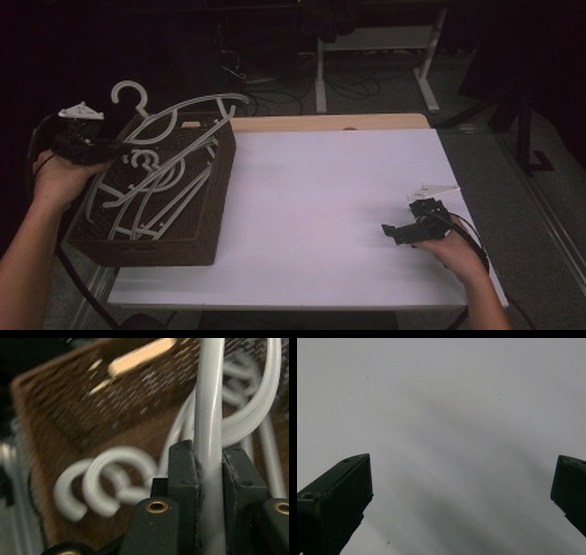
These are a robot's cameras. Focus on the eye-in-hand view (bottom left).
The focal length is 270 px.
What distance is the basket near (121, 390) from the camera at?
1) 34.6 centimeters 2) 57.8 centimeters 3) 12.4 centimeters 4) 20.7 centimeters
1
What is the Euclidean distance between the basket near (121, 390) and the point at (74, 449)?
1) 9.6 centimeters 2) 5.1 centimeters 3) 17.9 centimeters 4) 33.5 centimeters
1
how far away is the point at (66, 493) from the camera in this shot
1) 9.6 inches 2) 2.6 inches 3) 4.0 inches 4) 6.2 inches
1
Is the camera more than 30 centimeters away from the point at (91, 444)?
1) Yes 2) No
1
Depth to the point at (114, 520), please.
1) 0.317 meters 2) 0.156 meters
1
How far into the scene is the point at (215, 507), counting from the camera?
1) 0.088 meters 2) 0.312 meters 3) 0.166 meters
1
